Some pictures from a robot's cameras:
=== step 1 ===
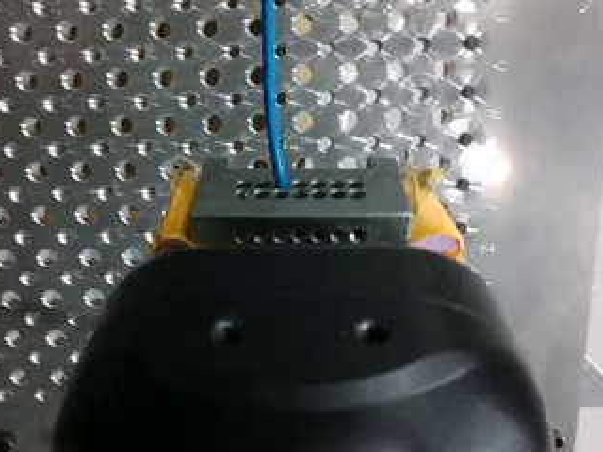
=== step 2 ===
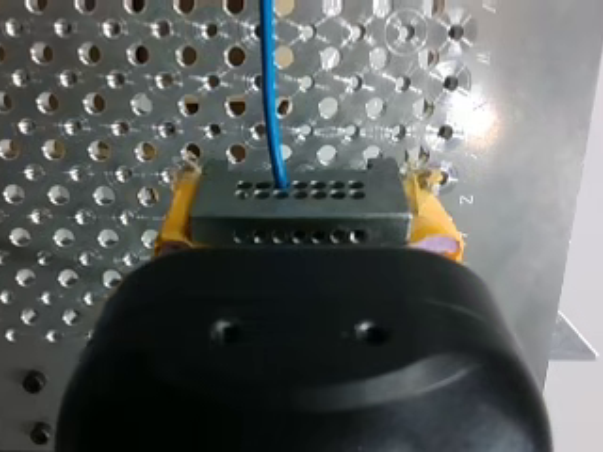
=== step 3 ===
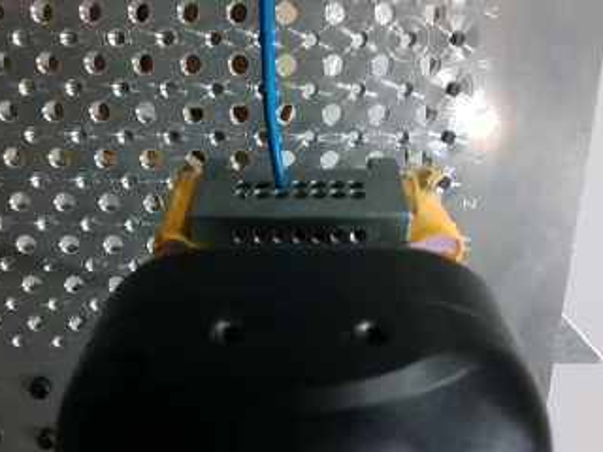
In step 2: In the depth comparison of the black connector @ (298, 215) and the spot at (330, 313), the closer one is the spot at (330, 313).
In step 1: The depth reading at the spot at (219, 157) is 25 cm.
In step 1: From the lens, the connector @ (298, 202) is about 12 cm away.
